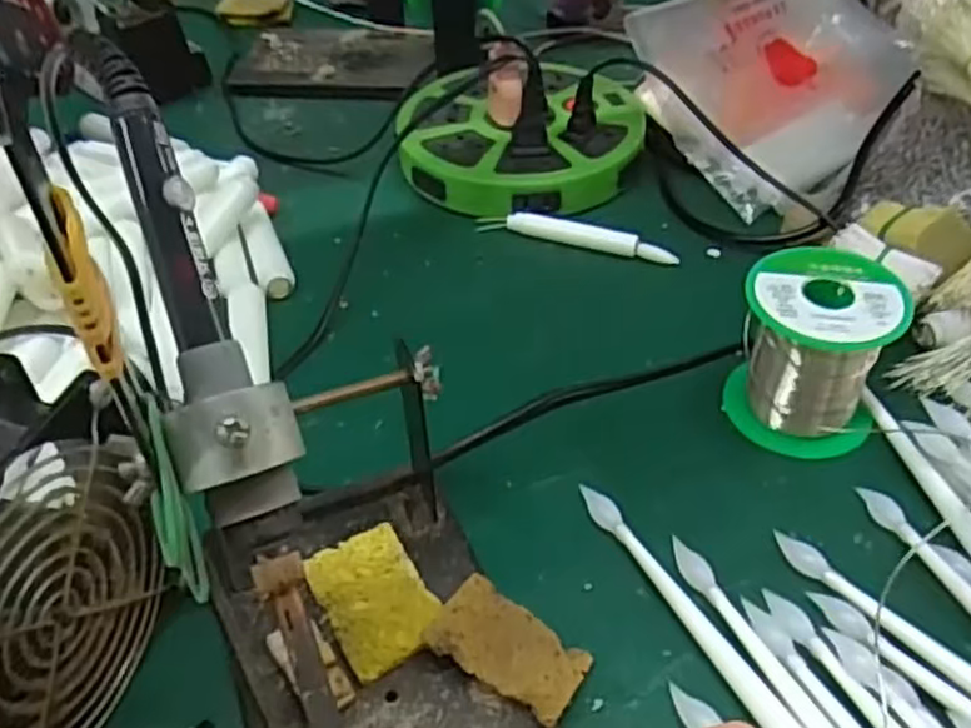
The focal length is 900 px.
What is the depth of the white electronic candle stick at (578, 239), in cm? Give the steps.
Opposite edges: (478, 220), (679, 258)
Real span ≈ 12.1 cm
Apparent span = √((679 - 478)² + (258 - 220)²) = 205 px
Distance from the camera = focal length · real span / apparent span = 900 · 12.1 / 205 = 53.1 cm
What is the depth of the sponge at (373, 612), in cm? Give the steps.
Opposite edges: (344, 540), (407, 658)
Real span ≈ 5.1 cm
Apparent span = √((407 - 344)² + (658 - 540)²) = 134 px
Distance from the camera = focal length · real span / apparent span = 900 · 5.1 / 134 = 34.3 cm
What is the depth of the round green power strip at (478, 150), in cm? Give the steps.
Opposite edges: (395, 129), (645, 129)
Real span ≈ 16.4 cm
Apparent span = 645 - 395 = 250 px
Distance from the camera = focal length · real span / apparent span = 900 · 16.4 / 250 = 59.0 cm
